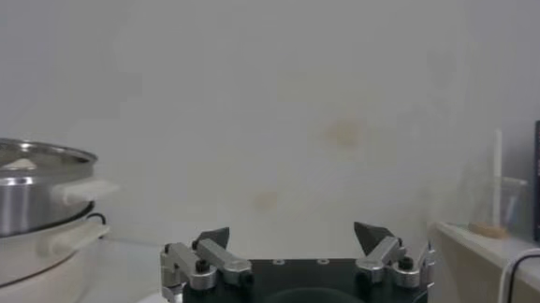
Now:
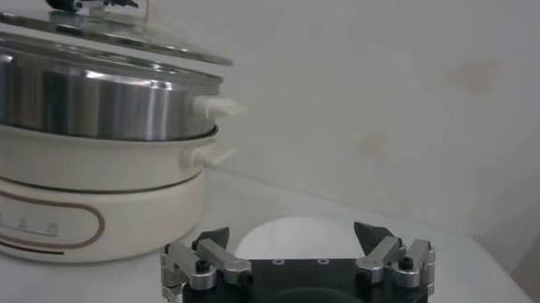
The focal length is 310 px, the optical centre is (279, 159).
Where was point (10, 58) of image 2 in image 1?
out of view
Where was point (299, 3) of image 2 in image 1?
[193, 81]
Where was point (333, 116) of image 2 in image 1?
[231, 180]
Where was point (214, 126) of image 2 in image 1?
[89, 205]
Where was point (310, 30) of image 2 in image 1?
[203, 104]
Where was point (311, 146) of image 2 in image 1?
[212, 210]
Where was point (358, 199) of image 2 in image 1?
[262, 257]
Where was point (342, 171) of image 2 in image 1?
[244, 232]
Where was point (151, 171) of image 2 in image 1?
[6, 266]
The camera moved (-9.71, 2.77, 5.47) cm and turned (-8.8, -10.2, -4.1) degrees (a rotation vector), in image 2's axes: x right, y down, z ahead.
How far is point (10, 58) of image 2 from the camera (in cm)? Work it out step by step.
In image 1: out of view, so can't triangulate
Depth by eye ≈ 26.7 cm
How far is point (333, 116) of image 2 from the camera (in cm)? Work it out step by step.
In image 1: (231, 180)
Lens distortion: small
Corrected for the turn = (231, 180) rotated by (8.8, 10.2, 4.1) degrees = (287, 131)
Disparity in x = 287 - 333 = -46 px
Pixels from centre = 287 - 279 = 8 px
Depth = (focal length · move right - pixels from centre · move ahead) / disparity = (310 · (-9.71) - 8 · 5.47) / (-46) = (-3010.1 - 43.76) / (-46) = -3053.86 / (-46) = 66.4 cm
